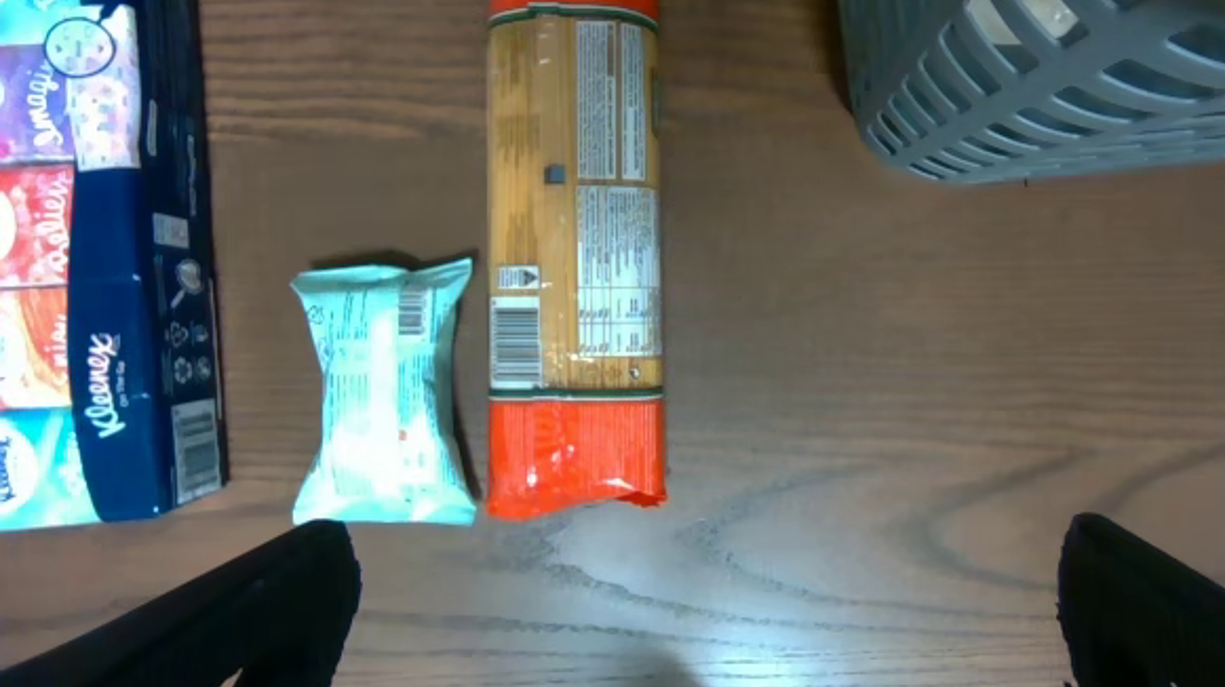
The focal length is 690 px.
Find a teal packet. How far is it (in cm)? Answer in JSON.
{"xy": [386, 475], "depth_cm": 31.9}
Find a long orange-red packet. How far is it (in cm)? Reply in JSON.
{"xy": [574, 142], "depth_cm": 31.8}
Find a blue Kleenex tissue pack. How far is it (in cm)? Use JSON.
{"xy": [110, 346], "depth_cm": 29.4}
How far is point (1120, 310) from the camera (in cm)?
36.0
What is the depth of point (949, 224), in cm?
35.9
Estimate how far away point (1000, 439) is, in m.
0.358
